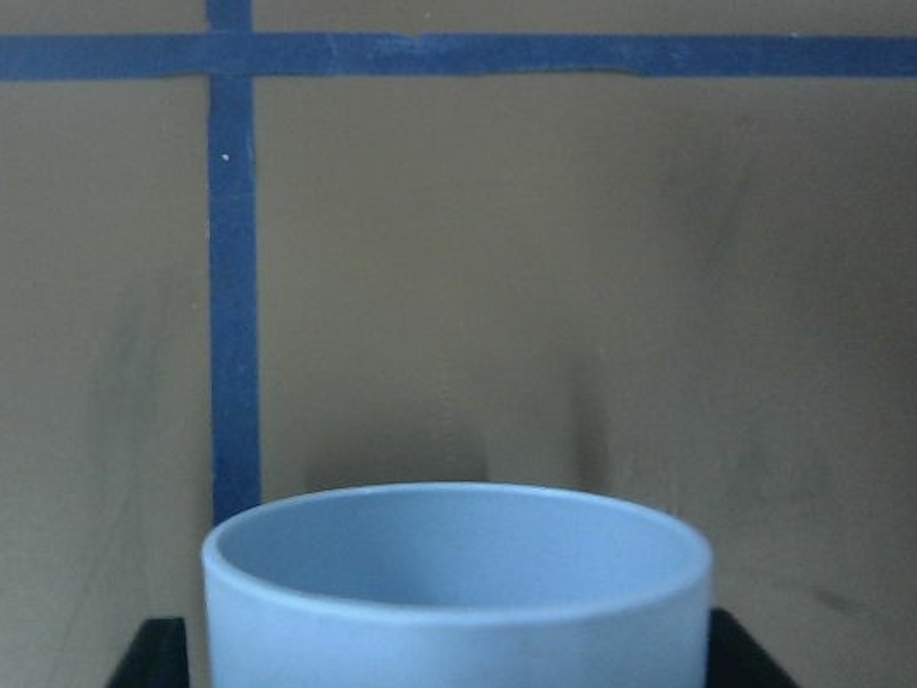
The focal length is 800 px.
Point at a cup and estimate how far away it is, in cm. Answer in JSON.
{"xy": [394, 616], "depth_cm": 9.9}
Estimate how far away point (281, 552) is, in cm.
15.8
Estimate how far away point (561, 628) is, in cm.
10.5
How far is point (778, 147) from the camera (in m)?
0.183
